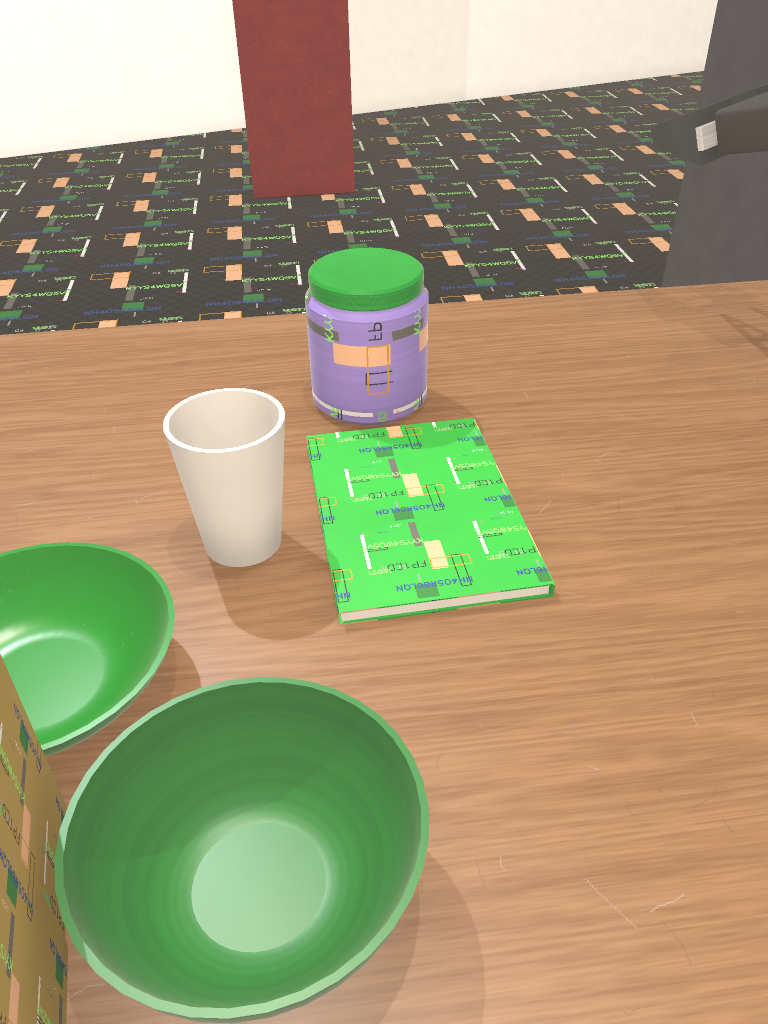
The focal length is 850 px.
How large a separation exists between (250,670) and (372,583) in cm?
8.5

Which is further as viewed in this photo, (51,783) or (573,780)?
(573,780)

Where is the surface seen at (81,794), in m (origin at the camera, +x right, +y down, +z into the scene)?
(-0.118, 0.111, 0.331)

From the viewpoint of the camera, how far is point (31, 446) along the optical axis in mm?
620

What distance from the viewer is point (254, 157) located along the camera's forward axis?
2.920m

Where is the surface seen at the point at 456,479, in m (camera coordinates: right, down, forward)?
(0.048, -0.022, 0.562)

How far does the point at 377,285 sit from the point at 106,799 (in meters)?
0.373

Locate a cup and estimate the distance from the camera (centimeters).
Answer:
(231,477), 46.2 centimeters

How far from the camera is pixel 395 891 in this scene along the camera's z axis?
1.053ft

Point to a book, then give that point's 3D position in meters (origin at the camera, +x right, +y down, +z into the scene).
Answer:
(420,522), at (0.023, 0.007, 0.527)

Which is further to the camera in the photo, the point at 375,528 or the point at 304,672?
the point at 375,528

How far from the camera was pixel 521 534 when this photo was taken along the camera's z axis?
51.6 centimetres

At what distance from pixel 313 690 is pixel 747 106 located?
522mm

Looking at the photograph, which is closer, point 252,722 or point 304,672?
point 252,722

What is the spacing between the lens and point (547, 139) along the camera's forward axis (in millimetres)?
3547

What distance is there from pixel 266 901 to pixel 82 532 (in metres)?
0.284

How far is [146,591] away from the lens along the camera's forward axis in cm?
45.7

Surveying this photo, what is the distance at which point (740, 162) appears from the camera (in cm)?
162.2

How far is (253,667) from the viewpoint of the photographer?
1.475 ft
